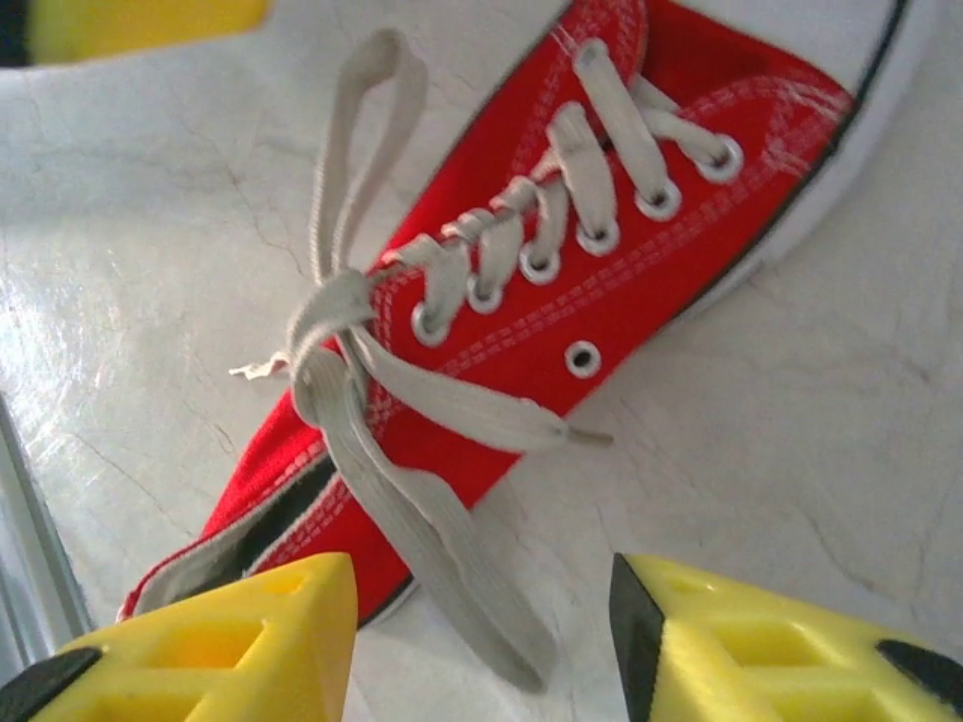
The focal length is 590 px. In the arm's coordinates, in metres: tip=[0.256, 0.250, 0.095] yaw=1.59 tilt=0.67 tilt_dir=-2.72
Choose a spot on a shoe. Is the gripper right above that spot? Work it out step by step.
Shoe: at (667, 143)
Going straight down, the gripper lands at: (569, 525)
Error right in the image: about 0.032 m
Error up in the image: about 0.089 m
Image right, in the arm's axes = (cos(yaw), sin(yaw)) = (cos(1.59), sin(1.59)) = (-0.019, 1.000)
Image up, in the arm's axes = (-sin(yaw), cos(yaw)) = (-1.000, -0.019)
Move = error right * image right + error up * image up = 0.032 * (-0.019, 1.000) + 0.089 * (-1.000, -0.019) = (-0.090, 0.030) m
Goal = tip + move = (0.256, 0.250) + (-0.090, 0.030) = (0.166, 0.280) m
Length of the move = sqrt((-0.090)^2 + 0.030^2) = 0.095 m
Lined up (within 0.02 m)? 0.095 >= 0.02, so no
